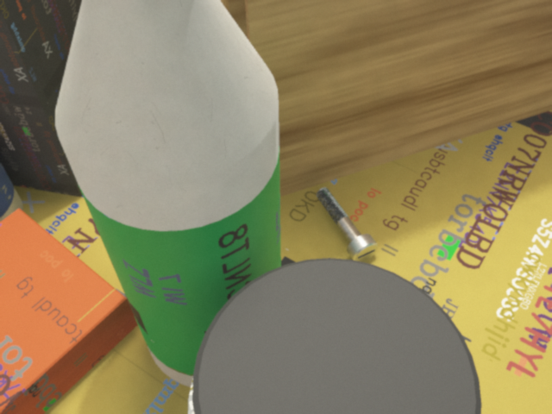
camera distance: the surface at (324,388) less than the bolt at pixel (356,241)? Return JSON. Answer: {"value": true}
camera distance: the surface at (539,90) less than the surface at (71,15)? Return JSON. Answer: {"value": false}
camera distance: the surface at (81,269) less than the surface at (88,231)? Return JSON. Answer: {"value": true}
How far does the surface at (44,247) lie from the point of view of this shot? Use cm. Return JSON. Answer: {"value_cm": 29.8}
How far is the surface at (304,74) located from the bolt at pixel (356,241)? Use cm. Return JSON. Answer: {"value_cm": 8.9}
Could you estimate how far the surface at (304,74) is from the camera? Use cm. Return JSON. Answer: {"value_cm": 28.6}
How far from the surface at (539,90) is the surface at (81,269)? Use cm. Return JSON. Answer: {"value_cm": 28.3}
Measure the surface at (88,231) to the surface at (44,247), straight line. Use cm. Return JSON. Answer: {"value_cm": 4.2}
